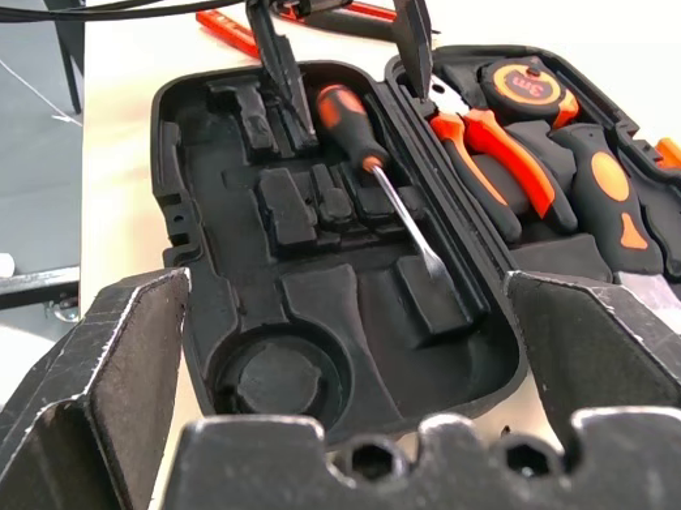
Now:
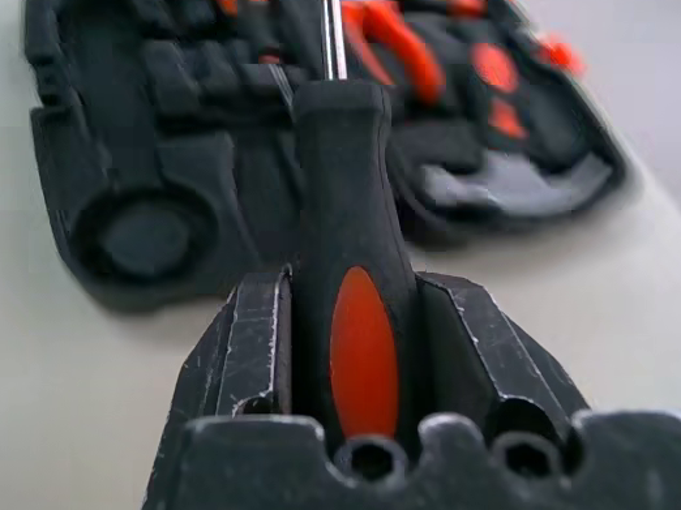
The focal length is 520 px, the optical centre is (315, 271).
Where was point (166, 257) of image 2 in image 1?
[298, 402]
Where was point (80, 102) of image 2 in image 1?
[205, 238]
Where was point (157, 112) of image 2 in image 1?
[277, 244]
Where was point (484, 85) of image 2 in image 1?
[601, 197]
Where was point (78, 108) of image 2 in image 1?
[205, 245]
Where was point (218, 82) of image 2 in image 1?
[332, 207]
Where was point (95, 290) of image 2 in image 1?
hidden
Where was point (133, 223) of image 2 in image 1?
[263, 365]
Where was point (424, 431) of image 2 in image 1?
on the gripper
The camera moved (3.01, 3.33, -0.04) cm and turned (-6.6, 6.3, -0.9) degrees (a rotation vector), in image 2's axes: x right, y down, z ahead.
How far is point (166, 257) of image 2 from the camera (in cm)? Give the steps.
Same point in image 1: (298, 402)
Lens distortion: small
Without the rotation = (298, 402) rotated by (6.6, -6.3, 0.9) degrees = (240, 340)
Disparity in y = 340 - 257 = 83 px
Pixels from centre = 340 - 271 = 69 px
Depth = (focal length * move down - pixels from centre * move ahead) / disparity = (520 * 3.33 - 69 * (-0.04)) / 83 = (1731.6 - (-2.76)) / 83 = 1734.36 / 83 = 20.9 cm
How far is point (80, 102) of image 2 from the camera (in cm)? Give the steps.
Same point in image 1: (205, 238)
Lens distortion: small
Without the rotation = (205, 238) rotated by (6.6, -6.3, 0.9) degrees = (142, 173)
Disparity in y = 173 - 102 = 71 px
Pixels from centre = 173 - 271 = -98 px
Depth = (focal length * move down - pixels from centre * move ahead) / disparity = (520 * 3.33 - (-98) * (-0.04)) / 71 = (1731.6 - 3.92) / 71 = 1727.68 / 71 = 24.3 cm
